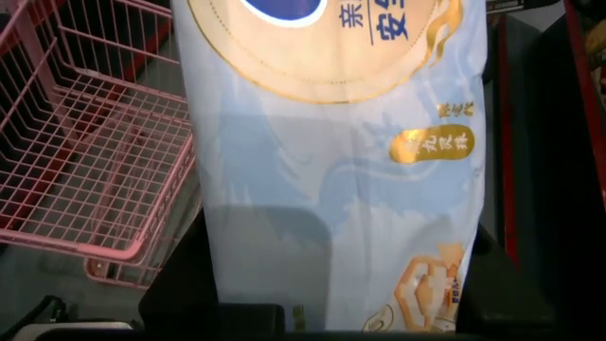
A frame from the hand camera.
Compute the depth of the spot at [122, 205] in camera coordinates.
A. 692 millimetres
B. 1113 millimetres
B
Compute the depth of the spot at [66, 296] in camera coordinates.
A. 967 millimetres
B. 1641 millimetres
A
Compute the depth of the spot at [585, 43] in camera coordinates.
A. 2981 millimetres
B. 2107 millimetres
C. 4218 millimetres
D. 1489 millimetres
D
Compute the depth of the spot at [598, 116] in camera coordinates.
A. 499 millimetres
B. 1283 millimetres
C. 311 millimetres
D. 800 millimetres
B
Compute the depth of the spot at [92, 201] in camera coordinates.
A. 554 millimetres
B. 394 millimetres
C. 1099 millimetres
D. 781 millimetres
C
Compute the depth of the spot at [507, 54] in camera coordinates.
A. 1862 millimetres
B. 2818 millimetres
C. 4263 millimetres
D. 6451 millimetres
A
